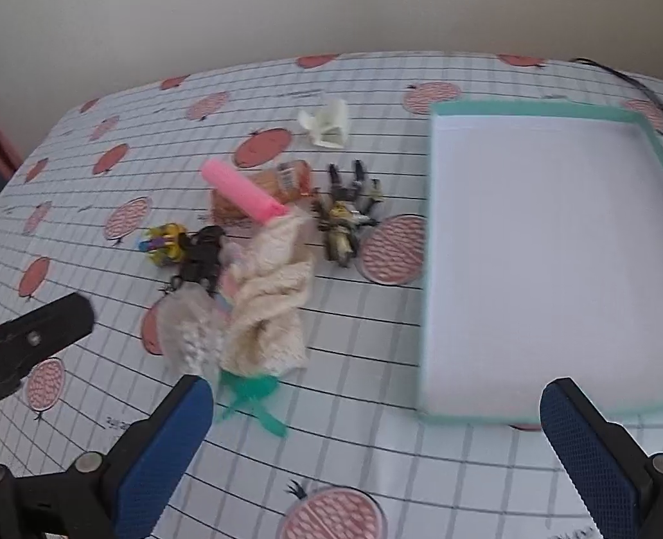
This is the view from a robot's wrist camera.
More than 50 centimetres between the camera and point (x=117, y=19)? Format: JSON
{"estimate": true}
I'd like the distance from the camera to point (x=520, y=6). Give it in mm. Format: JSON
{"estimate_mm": 432}
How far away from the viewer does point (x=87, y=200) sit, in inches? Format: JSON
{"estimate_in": 19.0}
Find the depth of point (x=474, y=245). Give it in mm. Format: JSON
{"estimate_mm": 282}
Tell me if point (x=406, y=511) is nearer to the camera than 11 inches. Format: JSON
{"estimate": true}
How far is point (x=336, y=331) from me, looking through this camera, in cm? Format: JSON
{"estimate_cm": 27.8}
